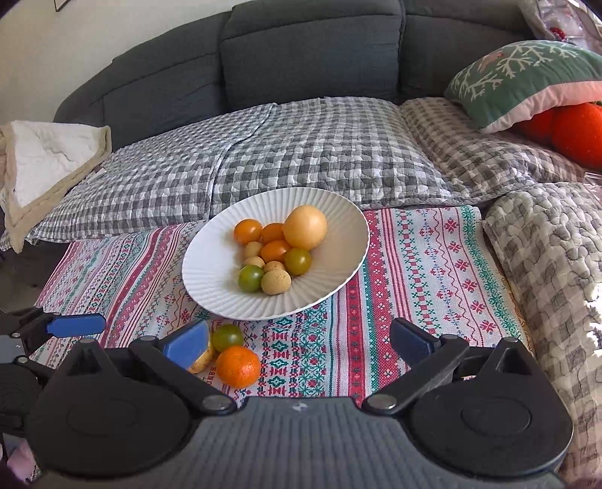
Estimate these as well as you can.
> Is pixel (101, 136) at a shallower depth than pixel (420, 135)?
No.
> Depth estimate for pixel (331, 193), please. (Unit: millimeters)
348 mm.
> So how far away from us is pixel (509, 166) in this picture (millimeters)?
279 mm.
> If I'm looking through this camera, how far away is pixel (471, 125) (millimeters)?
424 mm.
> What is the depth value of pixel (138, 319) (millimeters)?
297 mm.
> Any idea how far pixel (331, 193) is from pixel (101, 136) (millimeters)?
1066 mm.
